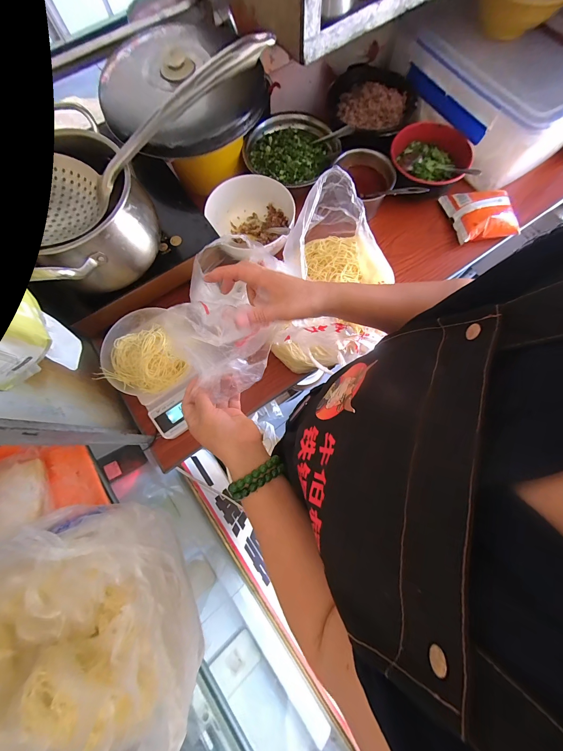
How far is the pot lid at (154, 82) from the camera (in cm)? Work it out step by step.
Endpoints: (98, 90), (268, 90)
Actual span ≈ 31.7 cm
Span in pixels = 268 - 98 = 170 px
Focal length ≈ 270 px
Distance from the camera = focal length * actual span / span in pixels = 270 * 31.7 / 170 = 50.3 cm
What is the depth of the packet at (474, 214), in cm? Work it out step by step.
Endpoints: (446, 216), (511, 205)
Actual span ≈ 14.7 cm
Span in pixels = sqrt((511 - 446)^2 + (216 - 205)^2) = 66 px
Distance from the camera = focal length * actual span / span in pixels = 270 * 14.7 / 66 = 60.1 cm
